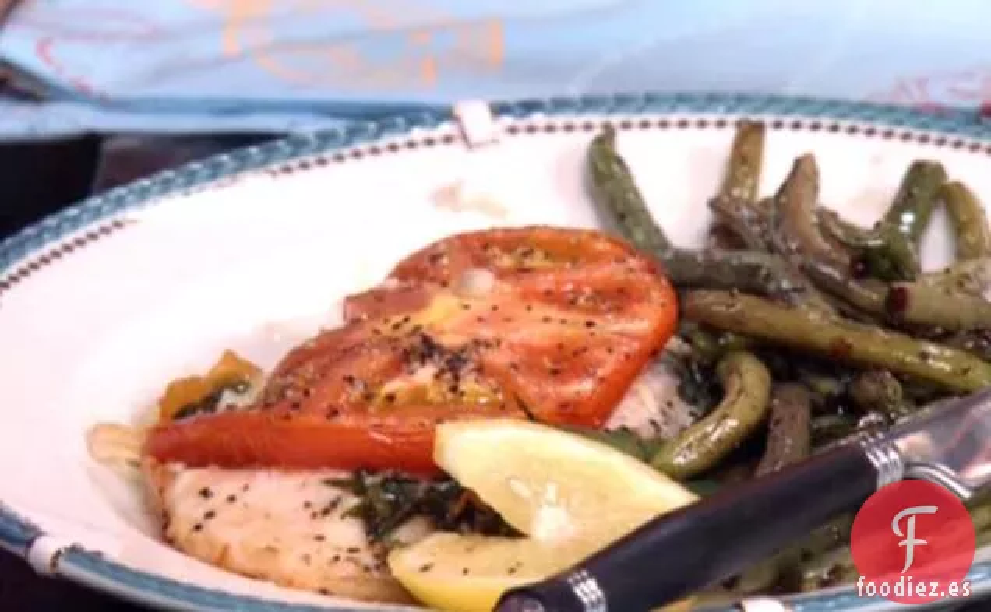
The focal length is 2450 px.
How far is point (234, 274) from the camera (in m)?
0.686
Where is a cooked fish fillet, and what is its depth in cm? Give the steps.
Pixel: (313, 506)
Edges: (164, 530), (687, 422)
Span in the image = √((687 − 164)² + (530 − 422)²) = 534 px
Physical span ≈ 12.2 cm
Depth = focal length × physical span ÷ span in the image = 2450 × 12.2 ÷ 534 = 56.0 cm
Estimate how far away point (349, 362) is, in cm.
58.9
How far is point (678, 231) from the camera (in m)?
0.703
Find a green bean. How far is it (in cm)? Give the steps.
Pixel: (734, 273)
Edges: (658, 259), (809, 285)
Span in the image = √((809 − 658)² + (285 − 259)²) = 153 px
Physical span ≈ 3.9 cm
Depth = focal length × physical span ÷ span in the image = 2450 × 3.9 ÷ 153 = 62.5 cm
